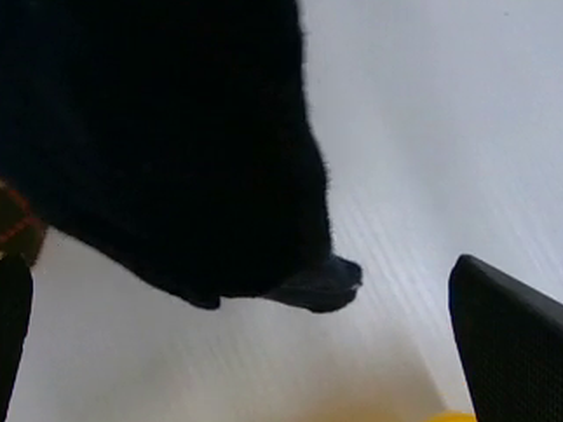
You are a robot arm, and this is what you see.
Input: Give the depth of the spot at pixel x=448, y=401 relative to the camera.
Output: 30.5 cm.
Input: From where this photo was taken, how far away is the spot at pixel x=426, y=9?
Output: 32.9 cm.
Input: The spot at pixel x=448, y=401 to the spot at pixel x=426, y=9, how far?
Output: 18.2 cm.
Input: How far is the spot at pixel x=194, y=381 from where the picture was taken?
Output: 28.7 cm.
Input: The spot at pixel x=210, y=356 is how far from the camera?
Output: 29.0 cm.
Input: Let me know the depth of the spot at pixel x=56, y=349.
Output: 27.9 cm.
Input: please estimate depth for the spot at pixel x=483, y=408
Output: 13.4 cm.
